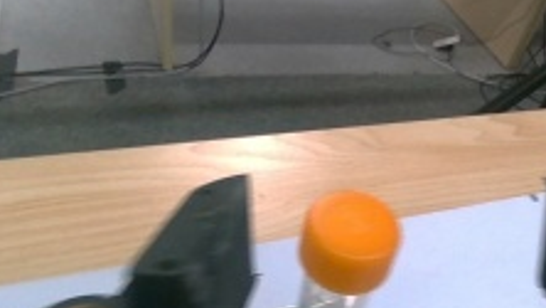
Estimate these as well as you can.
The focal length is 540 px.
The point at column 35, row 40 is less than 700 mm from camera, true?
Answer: nope
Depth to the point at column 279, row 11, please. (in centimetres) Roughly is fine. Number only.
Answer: 195
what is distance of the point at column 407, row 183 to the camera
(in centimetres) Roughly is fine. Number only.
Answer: 34
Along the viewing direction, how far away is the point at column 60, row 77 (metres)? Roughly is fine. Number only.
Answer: 1.51
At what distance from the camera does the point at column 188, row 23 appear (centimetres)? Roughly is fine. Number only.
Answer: 159
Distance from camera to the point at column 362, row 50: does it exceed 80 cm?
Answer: yep
